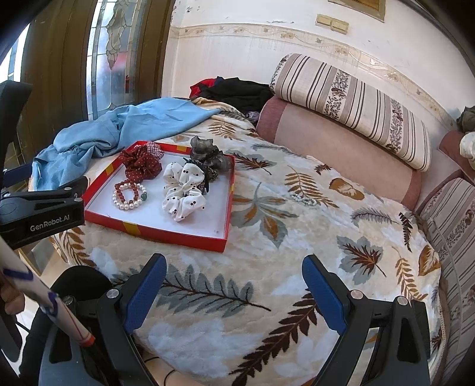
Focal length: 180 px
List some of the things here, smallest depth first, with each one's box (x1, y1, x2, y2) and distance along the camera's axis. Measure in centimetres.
- white scrunchie: [162, 162, 206, 222], 27.2 cm
- beaded bracelet: [112, 179, 148, 210], 27.7 cm
- red shallow box: [82, 143, 235, 252], 28.5 cm
- dark red scrunchie: [118, 144, 163, 183], 31.4 cm
- black clothing: [199, 77, 273, 114], 77.7 cm
- red clothing: [189, 78, 216, 98], 92.7 cm

